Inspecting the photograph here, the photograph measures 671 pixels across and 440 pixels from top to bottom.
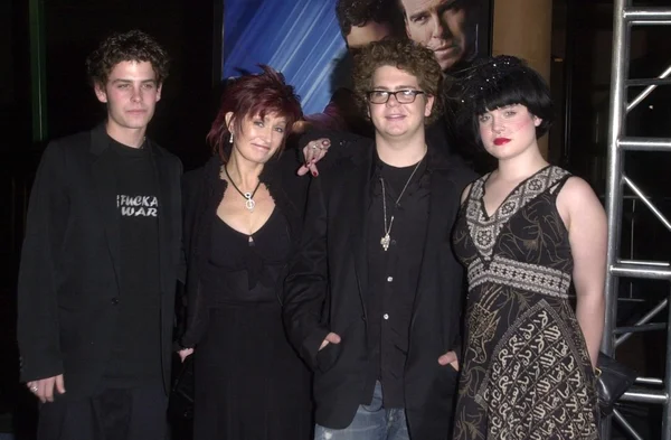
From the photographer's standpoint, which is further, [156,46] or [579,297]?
[156,46]

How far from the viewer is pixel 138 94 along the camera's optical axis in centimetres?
275

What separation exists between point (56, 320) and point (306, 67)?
284cm

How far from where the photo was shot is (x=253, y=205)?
2859 millimetres

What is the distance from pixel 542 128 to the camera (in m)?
2.36

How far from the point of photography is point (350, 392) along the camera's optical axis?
7.89ft

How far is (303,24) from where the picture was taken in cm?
500

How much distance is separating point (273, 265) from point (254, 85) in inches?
26.2

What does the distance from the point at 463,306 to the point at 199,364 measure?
995 mm

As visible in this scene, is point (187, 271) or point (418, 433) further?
point (187, 271)

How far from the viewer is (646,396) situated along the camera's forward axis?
123 inches

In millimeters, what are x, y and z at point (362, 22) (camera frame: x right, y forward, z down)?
(172, 4859, -1238)

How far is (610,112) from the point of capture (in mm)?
3059

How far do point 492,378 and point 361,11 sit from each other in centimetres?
316

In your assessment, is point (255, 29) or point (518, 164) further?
point (255, 29)

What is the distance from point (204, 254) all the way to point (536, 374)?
1.25 meters

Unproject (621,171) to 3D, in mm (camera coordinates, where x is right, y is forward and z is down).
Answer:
(1155, 3123, -194)

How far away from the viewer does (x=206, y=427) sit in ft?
9.29

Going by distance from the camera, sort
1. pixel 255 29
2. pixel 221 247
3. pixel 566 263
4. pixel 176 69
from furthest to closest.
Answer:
pixel 176 69, pixel 255 29, pixel 221 247, pixel 566 263

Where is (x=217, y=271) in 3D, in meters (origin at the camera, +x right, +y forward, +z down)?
(-0.42, 2.78, 0.18)

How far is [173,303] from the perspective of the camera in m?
2.85

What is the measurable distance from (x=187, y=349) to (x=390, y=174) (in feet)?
3.55

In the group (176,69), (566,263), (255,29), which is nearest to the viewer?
(566,263)
